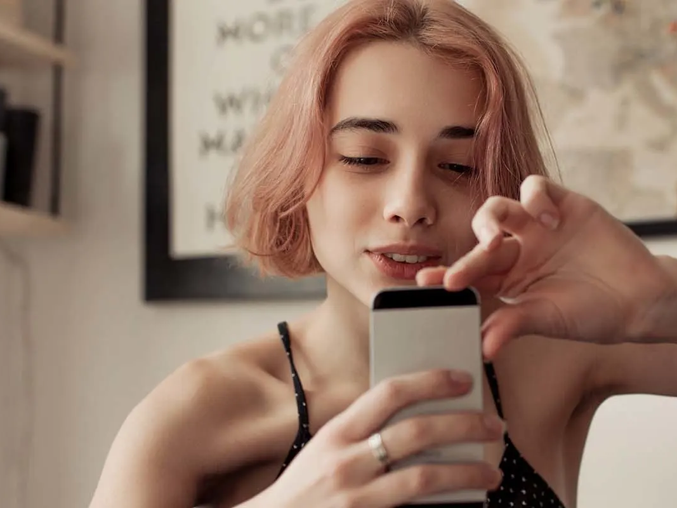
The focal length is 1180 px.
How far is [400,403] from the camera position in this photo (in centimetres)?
63

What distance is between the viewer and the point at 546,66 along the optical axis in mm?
1619

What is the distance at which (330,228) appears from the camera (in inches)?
33.2

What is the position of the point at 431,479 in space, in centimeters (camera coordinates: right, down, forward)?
(5, 12, 63)

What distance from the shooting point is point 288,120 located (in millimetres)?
876

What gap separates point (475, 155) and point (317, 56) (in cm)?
14

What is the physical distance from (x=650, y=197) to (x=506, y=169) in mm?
760

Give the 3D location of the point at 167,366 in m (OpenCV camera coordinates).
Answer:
(-0.26, 0.17, 1.84)

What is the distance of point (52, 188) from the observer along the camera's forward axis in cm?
189

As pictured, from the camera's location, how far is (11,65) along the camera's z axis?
1921 mm

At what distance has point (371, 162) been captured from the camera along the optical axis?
827 mm

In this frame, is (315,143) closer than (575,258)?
No

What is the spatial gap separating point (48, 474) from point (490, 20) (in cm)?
99

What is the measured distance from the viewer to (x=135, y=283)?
1877 mm

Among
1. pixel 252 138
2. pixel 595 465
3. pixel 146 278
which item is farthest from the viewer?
pixel 146 278

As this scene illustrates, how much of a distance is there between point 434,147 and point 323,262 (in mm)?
129

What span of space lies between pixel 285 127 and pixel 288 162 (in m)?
0.03

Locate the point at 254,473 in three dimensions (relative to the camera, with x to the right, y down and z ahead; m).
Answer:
(-0.06, 0.16, 0.89)

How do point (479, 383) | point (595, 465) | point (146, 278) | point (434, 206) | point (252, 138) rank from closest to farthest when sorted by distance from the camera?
point (479, 383), point (434, 206), point (252, 138), point (595, 465), point (146, 278)

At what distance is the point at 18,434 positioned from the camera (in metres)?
1.92

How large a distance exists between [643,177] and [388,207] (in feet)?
2.75

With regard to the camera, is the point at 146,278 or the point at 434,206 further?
the point at 146,278

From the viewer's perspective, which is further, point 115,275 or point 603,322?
point 115,275
